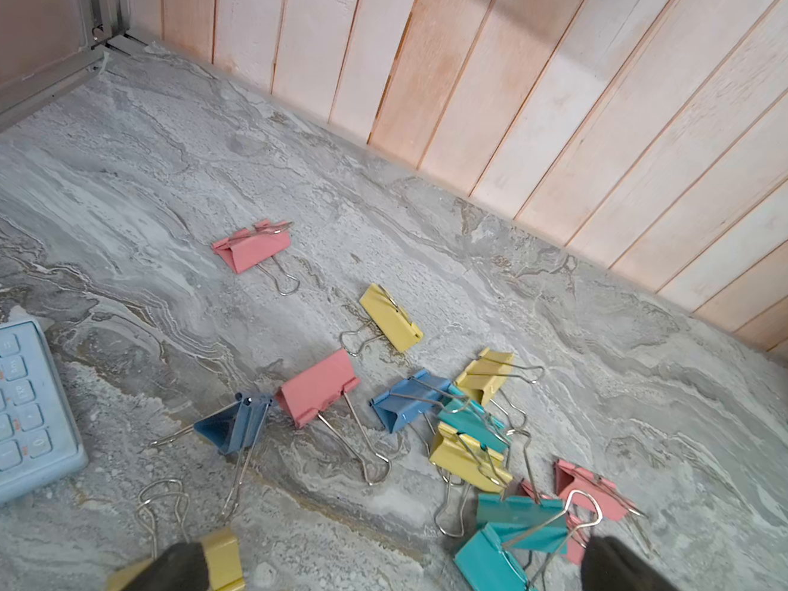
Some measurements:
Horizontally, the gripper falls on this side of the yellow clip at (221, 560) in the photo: right
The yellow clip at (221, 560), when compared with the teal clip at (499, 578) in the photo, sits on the left.
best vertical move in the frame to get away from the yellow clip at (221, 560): up
